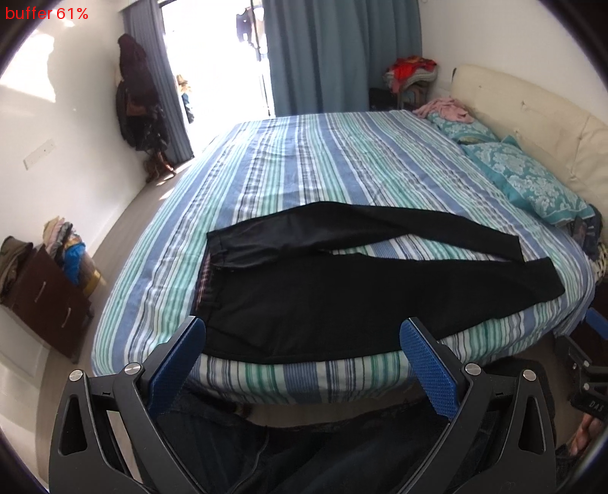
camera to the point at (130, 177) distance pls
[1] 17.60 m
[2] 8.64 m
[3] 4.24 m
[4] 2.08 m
[4]
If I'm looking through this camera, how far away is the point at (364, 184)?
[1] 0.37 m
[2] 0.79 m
[2]
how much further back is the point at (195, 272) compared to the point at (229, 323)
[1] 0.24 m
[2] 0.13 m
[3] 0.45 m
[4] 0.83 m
[2]
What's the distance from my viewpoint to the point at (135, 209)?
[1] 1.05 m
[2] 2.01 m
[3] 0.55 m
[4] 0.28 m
[2]
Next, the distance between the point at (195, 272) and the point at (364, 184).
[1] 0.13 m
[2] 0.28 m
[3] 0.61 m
[3]
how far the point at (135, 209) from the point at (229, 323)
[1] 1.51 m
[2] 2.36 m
[2]
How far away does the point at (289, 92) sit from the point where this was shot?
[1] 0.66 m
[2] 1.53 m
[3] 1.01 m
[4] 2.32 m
[4]
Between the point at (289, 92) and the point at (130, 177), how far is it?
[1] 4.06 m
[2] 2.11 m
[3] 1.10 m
[2]
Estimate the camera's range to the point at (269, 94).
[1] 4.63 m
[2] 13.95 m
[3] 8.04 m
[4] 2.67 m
[4]
